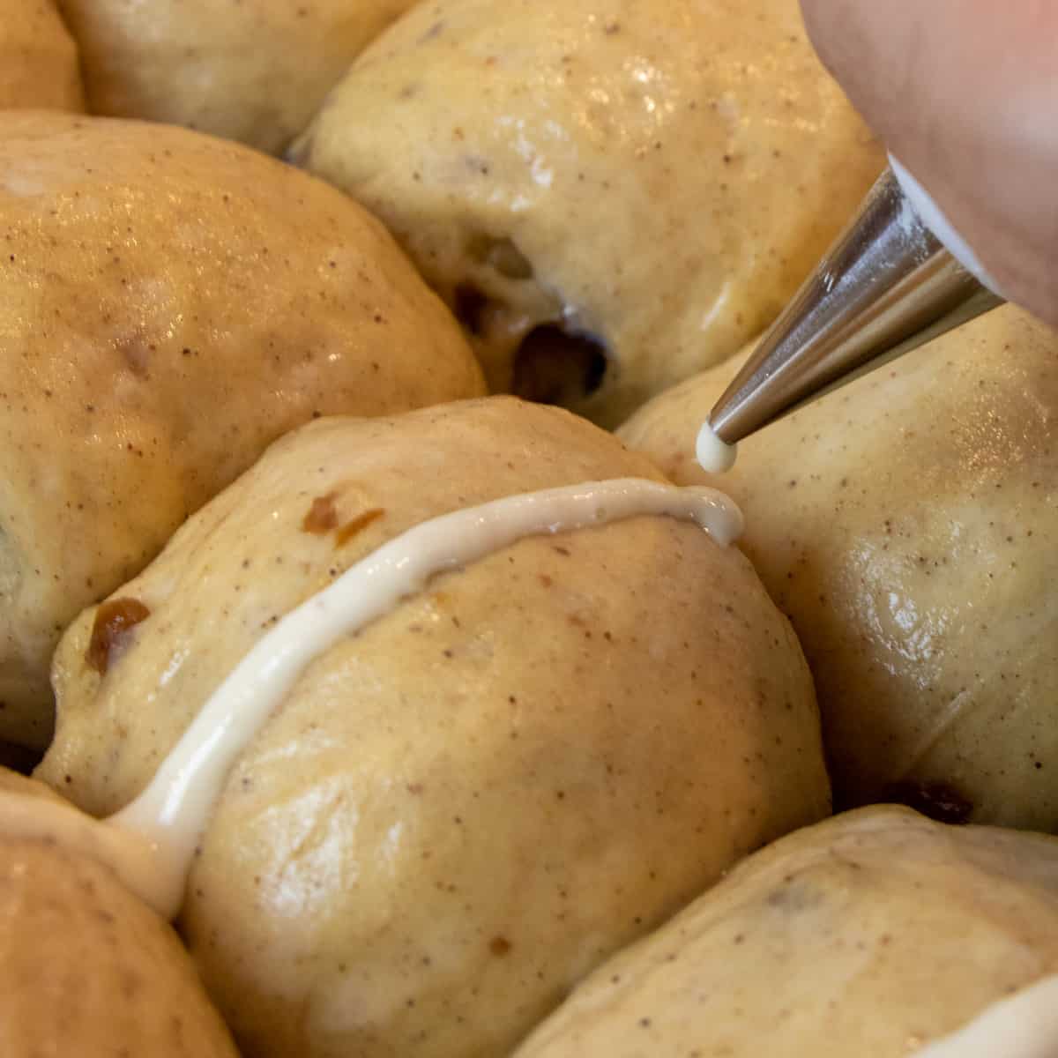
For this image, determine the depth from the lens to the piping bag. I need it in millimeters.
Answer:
About 159 mm from the camera.
